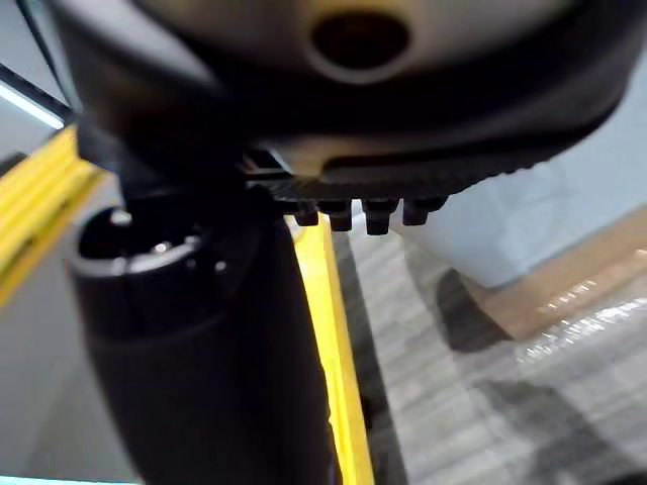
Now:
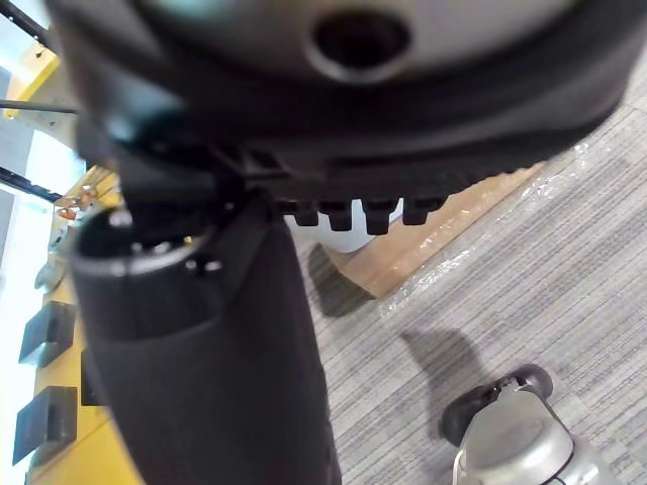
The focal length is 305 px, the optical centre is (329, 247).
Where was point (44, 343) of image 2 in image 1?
hidden
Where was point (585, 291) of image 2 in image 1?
out of view
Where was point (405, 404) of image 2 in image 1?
[546, 469]
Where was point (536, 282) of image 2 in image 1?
out of view
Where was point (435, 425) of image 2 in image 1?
out of view
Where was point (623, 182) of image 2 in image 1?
out of view
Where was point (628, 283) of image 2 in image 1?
out of view
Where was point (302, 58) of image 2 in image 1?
on the gripper
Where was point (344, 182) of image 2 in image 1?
on the gripper
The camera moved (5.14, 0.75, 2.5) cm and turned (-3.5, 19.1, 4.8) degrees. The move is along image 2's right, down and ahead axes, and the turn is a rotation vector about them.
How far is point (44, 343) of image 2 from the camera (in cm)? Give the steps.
In image 1: hidden, so can't triangulate
Depth by eye ~ 74.3 cm
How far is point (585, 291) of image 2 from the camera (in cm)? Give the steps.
In image 1: out of view, so can't triangulate
Depth by eye ~ 51.2 cm
